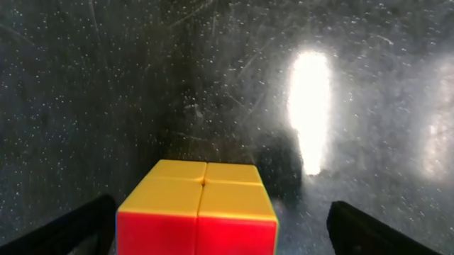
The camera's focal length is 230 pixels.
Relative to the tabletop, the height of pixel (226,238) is 2 inches.
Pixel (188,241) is 2 inches above the tabletop.
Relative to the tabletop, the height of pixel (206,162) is 0 inches.
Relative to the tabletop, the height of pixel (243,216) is 2 inches.
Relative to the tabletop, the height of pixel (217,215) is 2 inches.
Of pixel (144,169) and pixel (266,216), pixel (144,169) is lower.
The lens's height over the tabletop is 4 inches.
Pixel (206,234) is 2 inches above the tabletop.
